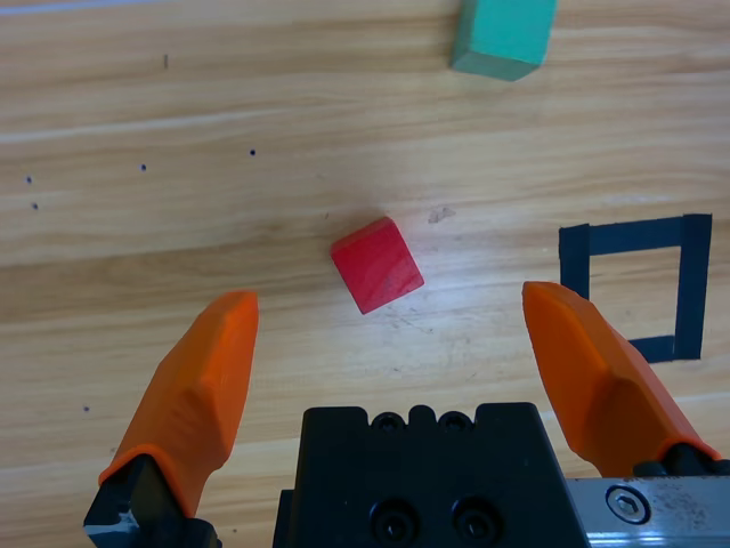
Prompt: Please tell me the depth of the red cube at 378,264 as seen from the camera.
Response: 24.6 centimeters

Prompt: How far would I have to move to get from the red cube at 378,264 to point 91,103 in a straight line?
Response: 19.3 centimeters

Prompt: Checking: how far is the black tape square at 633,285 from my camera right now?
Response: 29.9 centimeters

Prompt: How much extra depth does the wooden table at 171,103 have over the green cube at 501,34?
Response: 3.8 centimeters

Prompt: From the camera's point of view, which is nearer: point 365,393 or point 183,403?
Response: point 183,403

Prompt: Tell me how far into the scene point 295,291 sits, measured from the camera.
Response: 29.0 centimeters

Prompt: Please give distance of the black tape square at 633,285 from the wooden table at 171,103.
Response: 31.6 centimeters

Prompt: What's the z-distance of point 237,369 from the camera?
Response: 11.4 centimeters

